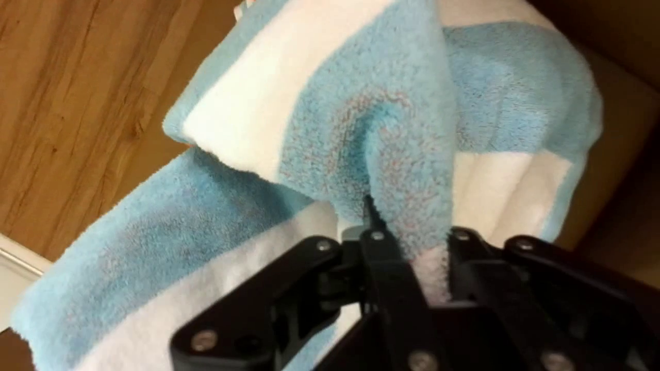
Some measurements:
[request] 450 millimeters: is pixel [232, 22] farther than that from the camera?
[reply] yep
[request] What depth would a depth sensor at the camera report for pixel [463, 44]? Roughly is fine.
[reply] approximately 278 millimeters
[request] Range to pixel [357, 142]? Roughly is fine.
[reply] approximately 147 millimeters
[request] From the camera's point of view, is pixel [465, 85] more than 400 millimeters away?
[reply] nope
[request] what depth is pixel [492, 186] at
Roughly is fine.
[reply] approximately 277 millimeters
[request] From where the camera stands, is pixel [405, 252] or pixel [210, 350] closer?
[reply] pixel [210, 350]
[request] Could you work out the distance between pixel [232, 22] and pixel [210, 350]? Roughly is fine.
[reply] approximately 872 millimeters
